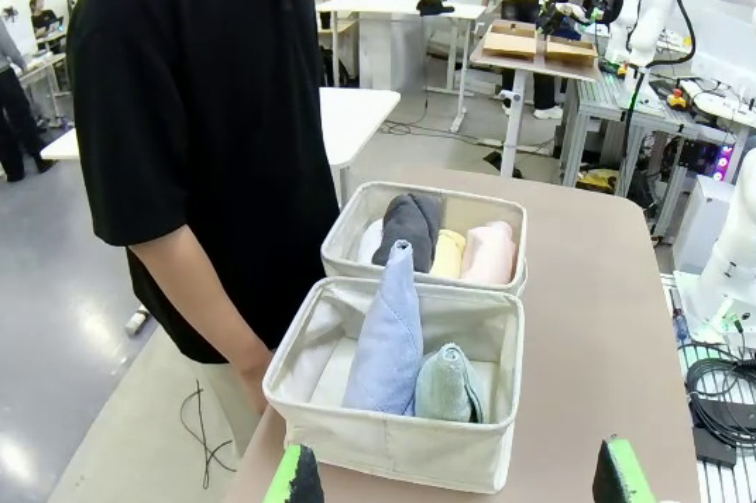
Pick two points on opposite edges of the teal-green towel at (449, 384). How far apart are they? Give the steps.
Real size: about 8.1 cm
Edges: (449, 344), (449, 420)
Size in the image = 420 - 344 = 76 px
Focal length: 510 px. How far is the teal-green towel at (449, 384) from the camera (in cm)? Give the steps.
Distance = focal length * real size / size in the image = 510 * 8.1 / 76 = 54.4 cm
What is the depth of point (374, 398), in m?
0.57
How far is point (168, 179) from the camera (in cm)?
48.3
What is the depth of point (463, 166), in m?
3.15
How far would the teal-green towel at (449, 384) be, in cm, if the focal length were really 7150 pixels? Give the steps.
Distance = focal length * real size / size in the image = 7150 * 8.1 / 76 = 762.0 cm
